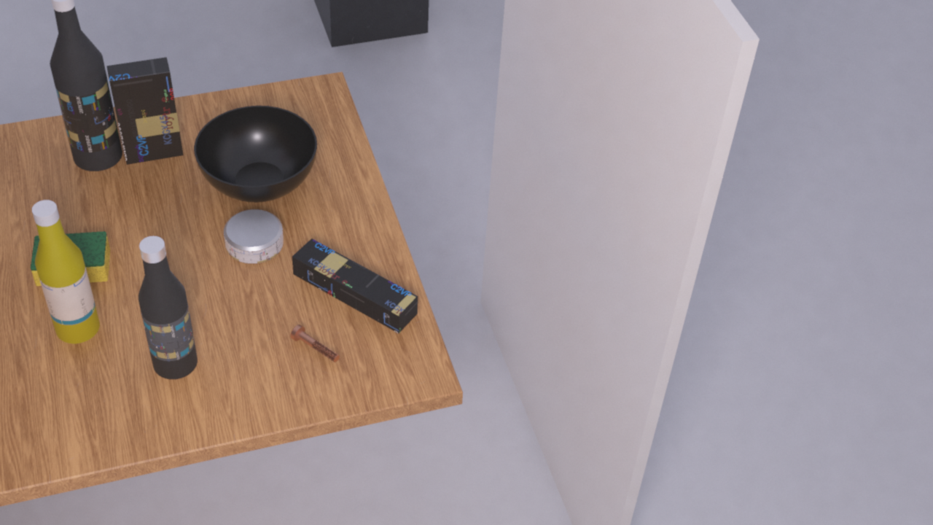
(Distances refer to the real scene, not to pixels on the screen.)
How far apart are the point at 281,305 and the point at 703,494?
3.399 feet

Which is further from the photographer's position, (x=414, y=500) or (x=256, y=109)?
(x=414, y=500)

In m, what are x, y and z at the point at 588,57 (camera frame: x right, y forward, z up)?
(0.177, 1.825, 0.297)

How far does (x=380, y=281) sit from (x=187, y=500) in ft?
2.724

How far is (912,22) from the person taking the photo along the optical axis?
3511 mm

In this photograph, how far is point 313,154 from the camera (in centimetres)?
189.8

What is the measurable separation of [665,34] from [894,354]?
1400 mm

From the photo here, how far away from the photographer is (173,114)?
192.6 centimetres

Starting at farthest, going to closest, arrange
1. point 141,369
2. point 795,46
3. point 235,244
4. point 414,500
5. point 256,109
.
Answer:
point 795,46, point 414,500, point 256,109, point 235,244, point 141,369

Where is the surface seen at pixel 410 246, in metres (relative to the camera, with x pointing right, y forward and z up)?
(-0.127, 2.841, 0.037)

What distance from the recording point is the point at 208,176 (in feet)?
6.105

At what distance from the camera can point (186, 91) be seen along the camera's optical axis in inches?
124.83

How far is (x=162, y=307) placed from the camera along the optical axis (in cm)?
158.7

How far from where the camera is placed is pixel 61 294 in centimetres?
165.0

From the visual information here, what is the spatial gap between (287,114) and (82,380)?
535 millimetres

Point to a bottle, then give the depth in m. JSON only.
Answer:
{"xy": [63, 278], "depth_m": 1.631}

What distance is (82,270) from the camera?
1.654 meters

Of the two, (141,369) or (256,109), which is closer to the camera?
(141,369)
